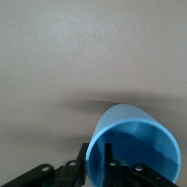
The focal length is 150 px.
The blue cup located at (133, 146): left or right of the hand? Right
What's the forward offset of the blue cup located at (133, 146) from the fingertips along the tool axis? 38 millimetres
